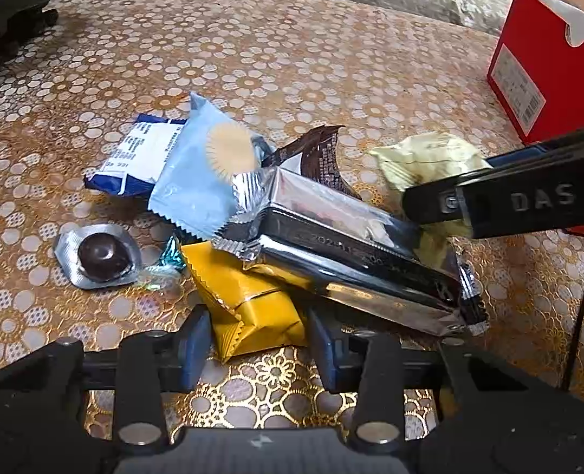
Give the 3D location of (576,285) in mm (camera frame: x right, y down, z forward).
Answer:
(179, 32, 208)

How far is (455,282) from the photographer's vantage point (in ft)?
0.524

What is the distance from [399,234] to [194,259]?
3.24 inches

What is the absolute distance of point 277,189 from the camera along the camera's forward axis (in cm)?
15.3

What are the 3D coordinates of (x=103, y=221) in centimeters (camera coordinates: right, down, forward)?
(-9.8, -0.8, 19.6)

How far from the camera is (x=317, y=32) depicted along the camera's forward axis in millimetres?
364

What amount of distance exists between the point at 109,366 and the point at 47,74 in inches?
11.81

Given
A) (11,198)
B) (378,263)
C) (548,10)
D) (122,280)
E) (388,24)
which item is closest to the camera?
(378,263)

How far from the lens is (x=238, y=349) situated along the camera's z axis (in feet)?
0.464

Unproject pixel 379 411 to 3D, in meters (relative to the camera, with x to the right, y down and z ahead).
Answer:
(0.017, 0.032, 0.069)

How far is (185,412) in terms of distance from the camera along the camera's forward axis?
14.4 cm

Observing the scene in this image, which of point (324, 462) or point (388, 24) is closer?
point (324, 462)

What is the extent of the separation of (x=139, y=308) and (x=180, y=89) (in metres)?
0.178

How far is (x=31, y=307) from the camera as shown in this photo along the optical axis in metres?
0.159

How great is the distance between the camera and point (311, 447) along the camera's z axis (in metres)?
0.060

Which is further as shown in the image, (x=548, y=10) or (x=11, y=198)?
(x=548, y=10)

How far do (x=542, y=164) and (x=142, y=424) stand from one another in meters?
0.114

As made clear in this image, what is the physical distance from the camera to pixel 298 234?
0.475 feet

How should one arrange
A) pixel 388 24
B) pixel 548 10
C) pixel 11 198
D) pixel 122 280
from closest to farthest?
pixel 122 280
pixel 11 198
pixel 548 10
pixel 388 24

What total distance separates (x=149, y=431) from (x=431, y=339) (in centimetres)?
14.0

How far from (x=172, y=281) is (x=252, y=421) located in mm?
74

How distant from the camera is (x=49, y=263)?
0.175 metres

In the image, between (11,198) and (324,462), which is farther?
(11,198)
